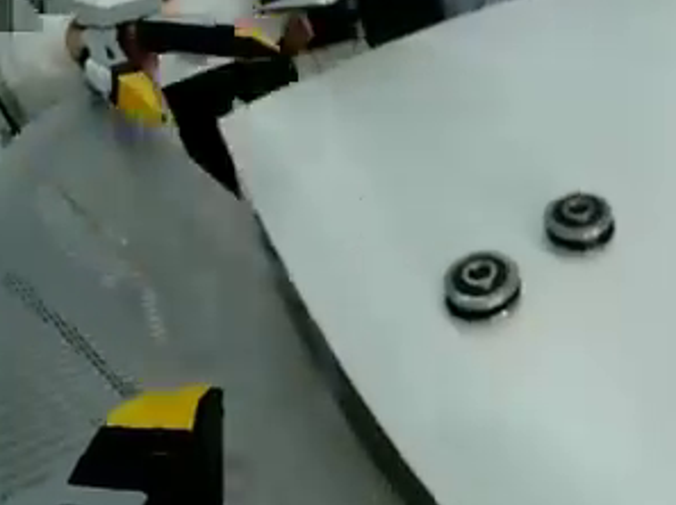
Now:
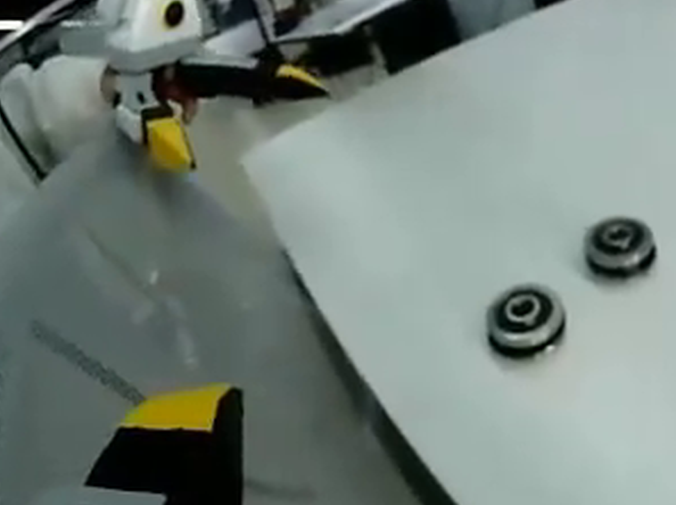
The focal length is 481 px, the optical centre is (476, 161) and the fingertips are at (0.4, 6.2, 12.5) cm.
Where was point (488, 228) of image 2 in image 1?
[453, 197]
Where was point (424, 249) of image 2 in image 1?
[390, 214]
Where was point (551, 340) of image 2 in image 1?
[506, 304]
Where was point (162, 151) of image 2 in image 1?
[133, 105]
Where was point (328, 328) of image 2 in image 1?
[293, 287]
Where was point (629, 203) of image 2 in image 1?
[594, 182]
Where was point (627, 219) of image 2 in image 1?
[588, 195]
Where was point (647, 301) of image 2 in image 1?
[605, 274]
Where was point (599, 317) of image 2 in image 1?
[556, 286]
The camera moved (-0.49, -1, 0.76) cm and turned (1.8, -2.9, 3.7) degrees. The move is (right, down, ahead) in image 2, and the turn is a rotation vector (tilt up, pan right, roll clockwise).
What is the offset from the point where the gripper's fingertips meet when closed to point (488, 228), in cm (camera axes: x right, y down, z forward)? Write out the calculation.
Same point in image 1: (453, 197)
Lens distortion: small
Corrected for the turn = (453, 197) rotated by (-1.8, 2.9, -3.7) degrees = (480, 213)
Parallax in y = 213 − 228 = -15 px
Pixels from centre = 213 − 161 = 52 px
Depth = (focal length × move down − pixels from centre × move ahead) / parallax = (481 × (-1) − 52 × 0.76) / (-15) = (-481 − 39.52) / (-15) = -520.52 / (-15) = 34.7 cm
Right of the camera = (x − centre x) × depth / focal length = (488 − 476) × 34.7 / 481 = 0.9 cm
Down from the camera = (y − centre y) × depth / focal length = (228 − 161) × 34.7 / 481 = 4.8 cm
Offset = (right, down, depth) − fingertips = (0.9, 4.8, 34.7) − (0.4, 6.2, 12.5) = (0.5, -1.4, 22.2) cm
Is that point where the fingertips would close? no
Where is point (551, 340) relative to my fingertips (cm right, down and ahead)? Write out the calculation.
Same point in image 1: (506, 304)
Lens distortion: too large to triangulate
Estimated depth ≈ 23.1 cm
Right of the camera ≈ 3.8 cm
Down from the camera ≈ 9.1 cm
Offset = (right, down, depth) − fingertips = (3.8, 9.1, 23.1) − (0.4, 6.2, 12.5) = (3.4, 2.9, 10.6) cm
Is that point where the fingertips would close? no
